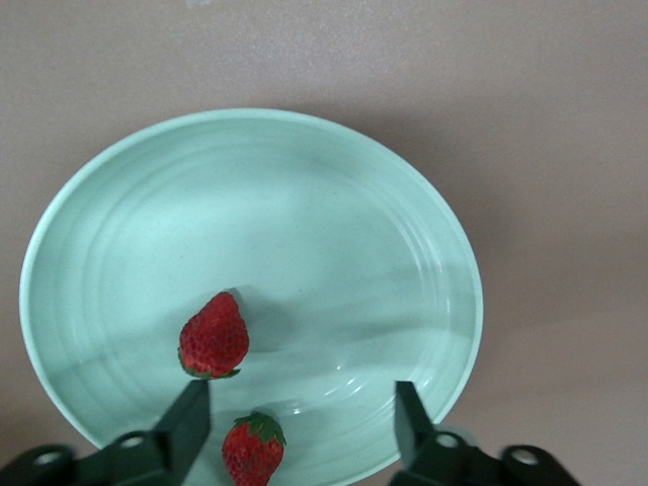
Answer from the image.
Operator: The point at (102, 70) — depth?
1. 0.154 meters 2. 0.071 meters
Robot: 1
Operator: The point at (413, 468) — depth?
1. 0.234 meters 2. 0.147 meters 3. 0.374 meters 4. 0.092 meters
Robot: 4
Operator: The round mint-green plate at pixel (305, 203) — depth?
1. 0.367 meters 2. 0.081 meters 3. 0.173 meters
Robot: 3
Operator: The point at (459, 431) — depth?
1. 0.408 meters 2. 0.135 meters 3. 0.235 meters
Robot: 3
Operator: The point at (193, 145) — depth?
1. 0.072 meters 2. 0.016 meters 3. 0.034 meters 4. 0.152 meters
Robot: 4
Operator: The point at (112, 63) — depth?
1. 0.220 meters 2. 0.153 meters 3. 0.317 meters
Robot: 2
